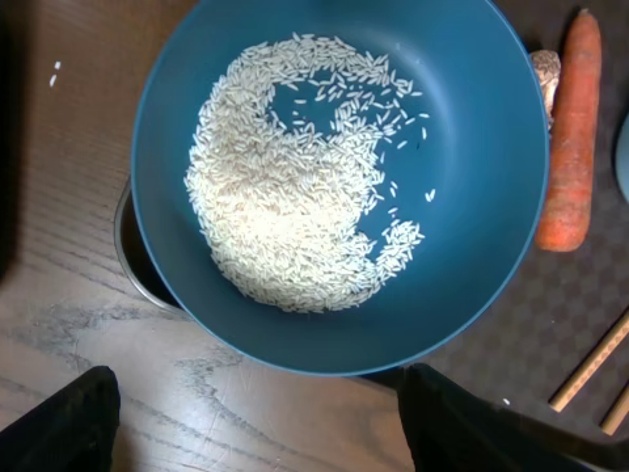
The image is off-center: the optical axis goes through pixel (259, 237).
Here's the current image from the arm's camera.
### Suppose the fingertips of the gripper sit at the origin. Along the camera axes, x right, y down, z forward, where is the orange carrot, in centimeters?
(17.7, -4.2, 15.0)

